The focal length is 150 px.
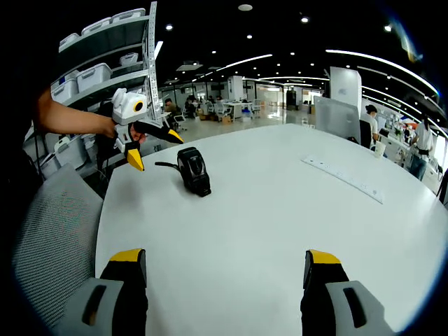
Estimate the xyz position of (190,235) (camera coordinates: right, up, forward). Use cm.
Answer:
(-5.5, -8.9, 21.5)

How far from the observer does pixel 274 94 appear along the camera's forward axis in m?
4.71

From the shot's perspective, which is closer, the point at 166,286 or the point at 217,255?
the point at 166,286

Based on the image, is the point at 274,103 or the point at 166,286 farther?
the point at 274,103

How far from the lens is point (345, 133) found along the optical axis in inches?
32.72

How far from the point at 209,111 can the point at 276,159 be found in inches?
205.83

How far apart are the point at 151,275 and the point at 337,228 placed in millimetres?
300

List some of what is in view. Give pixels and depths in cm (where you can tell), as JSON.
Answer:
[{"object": "tape measure", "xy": [194, 170], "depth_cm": 29.3}, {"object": "grey mesh chair", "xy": [49, 231]}]

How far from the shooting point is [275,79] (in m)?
4.60

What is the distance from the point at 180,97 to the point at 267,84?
3388 millimetres

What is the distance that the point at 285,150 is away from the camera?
1.616 ft

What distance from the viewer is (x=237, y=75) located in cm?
481.8

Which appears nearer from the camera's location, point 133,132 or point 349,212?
point 349,212

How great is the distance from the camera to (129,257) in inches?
2.94

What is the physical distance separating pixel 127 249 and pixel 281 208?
0.907 feet

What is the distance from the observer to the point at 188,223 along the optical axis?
238mm

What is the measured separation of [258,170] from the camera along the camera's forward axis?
0.37 metres

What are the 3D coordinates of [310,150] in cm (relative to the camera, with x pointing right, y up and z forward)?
(31.6, 10.7, 48.8)
